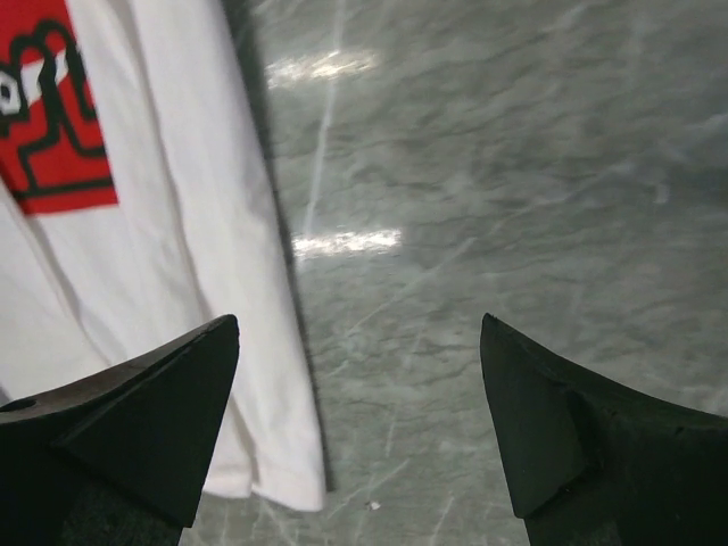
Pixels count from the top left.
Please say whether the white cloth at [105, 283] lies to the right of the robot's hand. no
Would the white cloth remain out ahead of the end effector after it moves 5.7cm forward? yes
